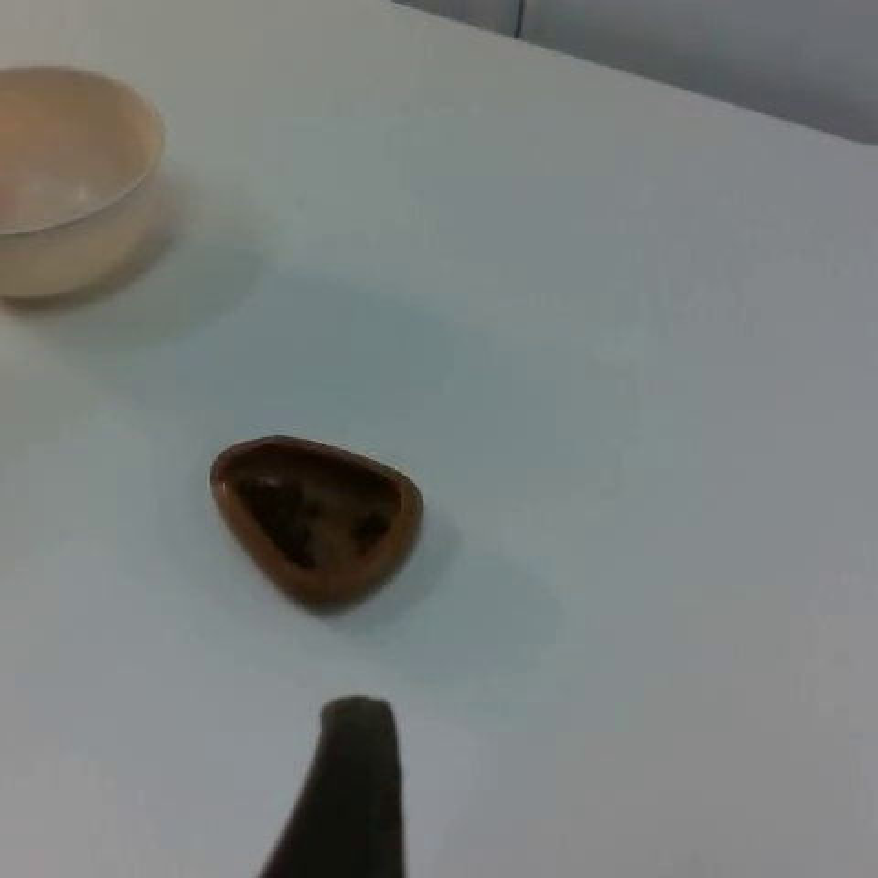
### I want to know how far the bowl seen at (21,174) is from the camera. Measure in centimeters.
roughly 62.6cm

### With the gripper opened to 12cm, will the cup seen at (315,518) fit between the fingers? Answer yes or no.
yes

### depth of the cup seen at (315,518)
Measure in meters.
roughly 0.479m

